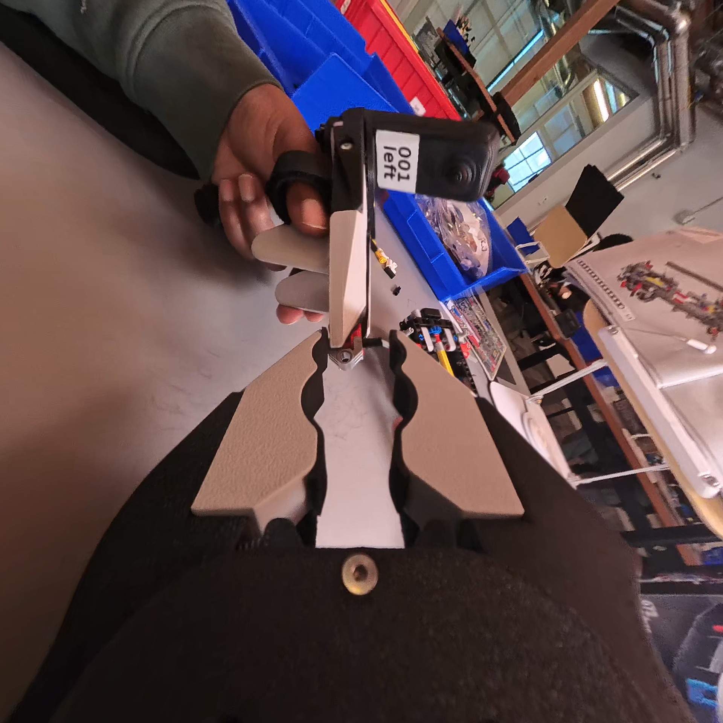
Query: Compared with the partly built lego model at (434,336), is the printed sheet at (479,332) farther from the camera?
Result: Yes
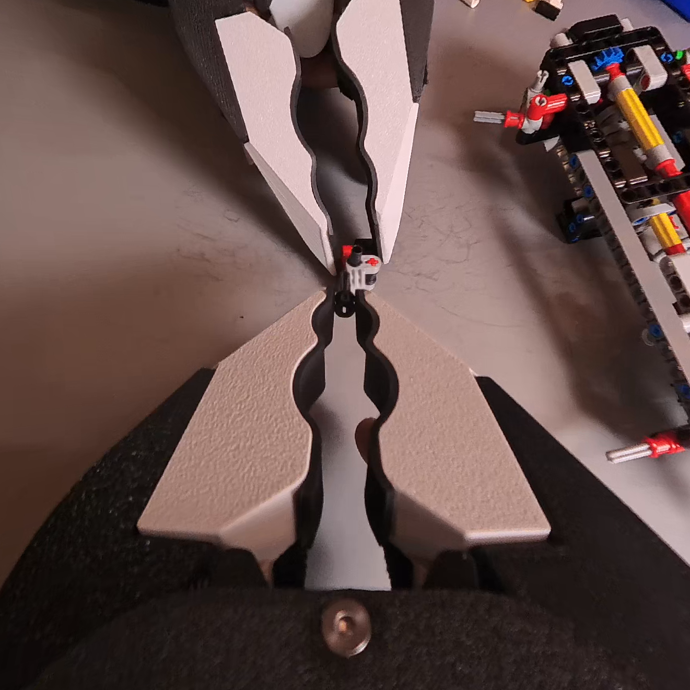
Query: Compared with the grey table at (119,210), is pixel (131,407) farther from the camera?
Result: No
